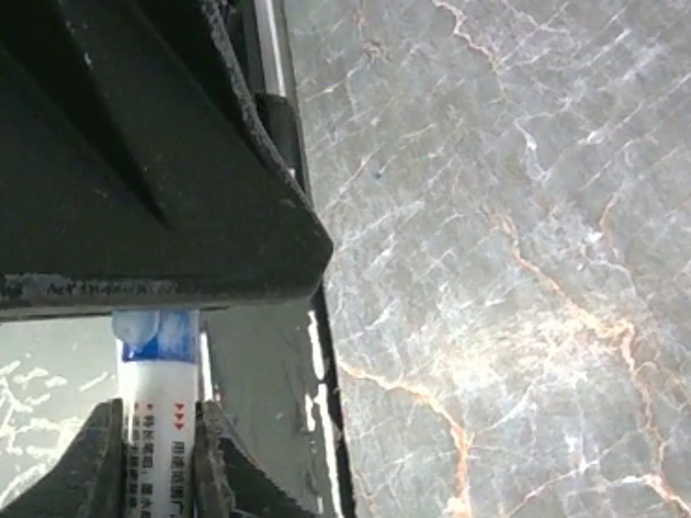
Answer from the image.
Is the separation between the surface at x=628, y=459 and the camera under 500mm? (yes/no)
Yes.
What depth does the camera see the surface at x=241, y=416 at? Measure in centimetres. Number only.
36.5
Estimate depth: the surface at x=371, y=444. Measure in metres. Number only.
0.326
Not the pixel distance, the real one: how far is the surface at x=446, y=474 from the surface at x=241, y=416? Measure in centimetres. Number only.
10.3
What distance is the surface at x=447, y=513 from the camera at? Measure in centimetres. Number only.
30.2
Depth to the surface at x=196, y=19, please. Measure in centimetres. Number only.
11.0
